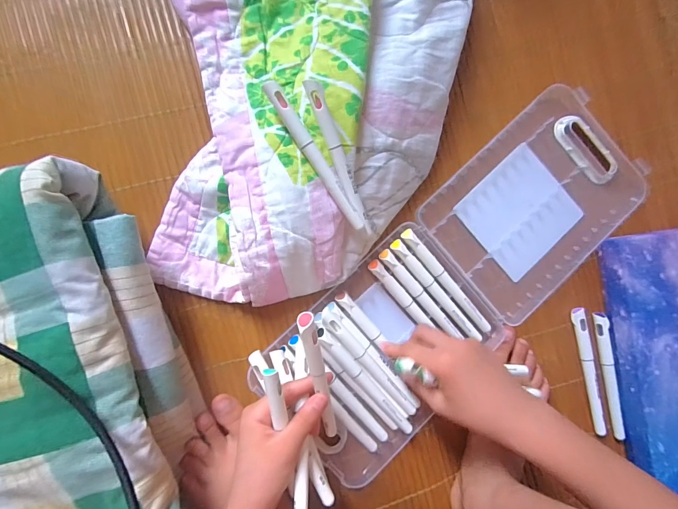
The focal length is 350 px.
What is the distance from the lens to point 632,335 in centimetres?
34.8

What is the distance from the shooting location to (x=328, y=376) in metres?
0.286

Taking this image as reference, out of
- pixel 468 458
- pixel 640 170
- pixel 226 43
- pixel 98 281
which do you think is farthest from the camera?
pixel 640 170

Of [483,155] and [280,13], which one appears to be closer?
[280,13]

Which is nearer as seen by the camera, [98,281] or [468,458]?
[98,281]

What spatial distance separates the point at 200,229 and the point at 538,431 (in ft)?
1.025

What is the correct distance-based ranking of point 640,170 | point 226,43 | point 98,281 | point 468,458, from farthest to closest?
point 640,170 → point 468,458 → point 226,43 → point 98,281

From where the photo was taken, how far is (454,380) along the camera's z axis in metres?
0.267

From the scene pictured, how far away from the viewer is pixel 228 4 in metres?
0.296

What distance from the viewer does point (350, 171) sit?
0.951 ft

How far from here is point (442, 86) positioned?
1.053ft

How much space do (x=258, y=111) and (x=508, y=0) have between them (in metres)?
0.304

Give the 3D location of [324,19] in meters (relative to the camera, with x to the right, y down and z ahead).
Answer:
(-0.012, -0.193, 0.289)

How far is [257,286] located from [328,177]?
10.7 cm

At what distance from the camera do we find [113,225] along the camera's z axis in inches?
10.15

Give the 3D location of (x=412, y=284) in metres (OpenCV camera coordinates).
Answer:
(0.071, 0.029, 0.340)

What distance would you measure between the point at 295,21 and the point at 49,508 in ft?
1.361

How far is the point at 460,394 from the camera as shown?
0.265 metres

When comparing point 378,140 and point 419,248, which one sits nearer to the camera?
point 378,140

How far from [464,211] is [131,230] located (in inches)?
11.95

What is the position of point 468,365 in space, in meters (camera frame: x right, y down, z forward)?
(0.099, 0.085, 0.269)

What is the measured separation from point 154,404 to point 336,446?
0.166 m

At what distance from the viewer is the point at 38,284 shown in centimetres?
23.6
